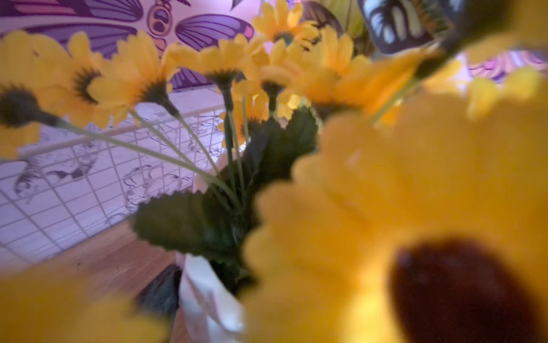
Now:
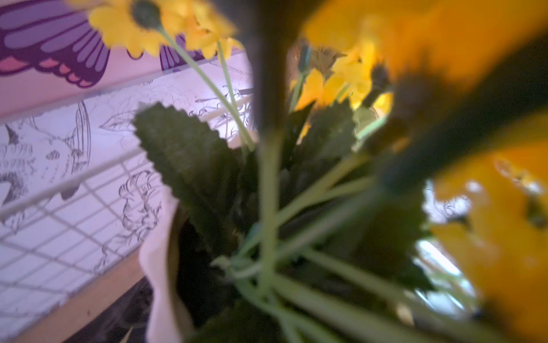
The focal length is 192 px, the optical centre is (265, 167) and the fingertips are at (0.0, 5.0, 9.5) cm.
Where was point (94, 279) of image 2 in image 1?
[106, 230]
